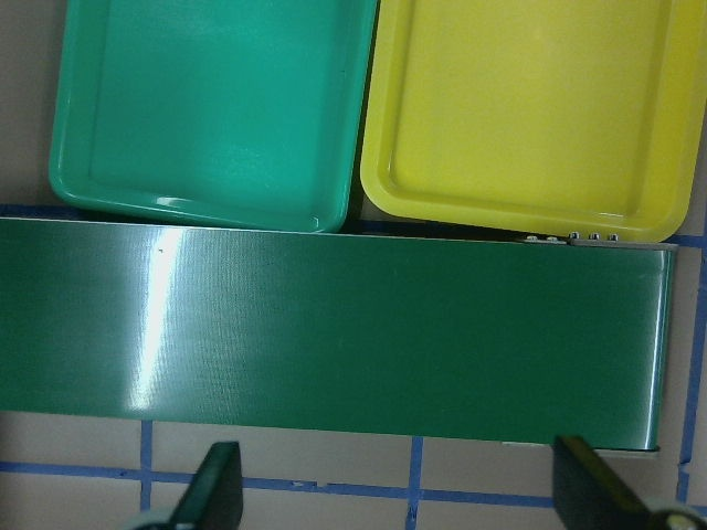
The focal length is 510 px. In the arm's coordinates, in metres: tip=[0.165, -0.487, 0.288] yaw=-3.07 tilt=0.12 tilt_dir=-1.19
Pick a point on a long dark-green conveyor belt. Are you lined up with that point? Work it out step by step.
Long dark-green conveyor belt: pixel (455, 339)
Spot straight below the gripper: (383, 342)
Gap right in the image ~ 0.053 m
Gap up in the image ~ 0.001 m
Image right, in the arm's axes = (cos(yaw), sin(yaw)) = (cos(-3.07), sin(-3.07)) = (-0.997, -0.072)
Image up, in the arm's axes = (-sin(yaw), cos(yaw)) = (0.072, -0.997)
Move = gap right * image right + gap up * image up = 0.053 * (-0.997, -0.072) + 0.001 * (0.072, -0.997) = (-0.053, -0.005) m
Target = tip + move = (0.165, -0.487) + (-0.053, -0.005) = (0.112, -0.492) m
Distance to move = sqrt((-0.053)**2 + (-0.005)**2) = 0.053 m
Lined up (within 0.02 m)? 0.053 >= 0.02, so no
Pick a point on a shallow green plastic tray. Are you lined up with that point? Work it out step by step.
Shallow green plastic tray: pixel (207, 113)
Spot straight below the gripper: (383, 342)
Gap right in the image ~ -0.147 m
Gap up in the image ~ 0.191 m
Image right, in the arm's axes = (cos(yaw), sin(yaw)) = (cos(-3.07), sin(-3.07)) = (-0.997, -0.072)
Image up, in the arm's axes = (-sin(yaw), cos(yaw)) = (0.072, -0.997)
Move = gap right * image right + gap up * image up = -0.147 * (-0.997, -0.072) + 0.191 * (0.072, -0.997) = (0.160, -0.180) m
Target = tip + move = (0.165, -0.487) + (0.160, -0.180) = (0.325, -0.667) m
Distance to move = sqrt(0.160**2 + (-0.180)**2) = 0.241 m
Lined up (within 0.02 m)? 0.241 >= 0.02, so no
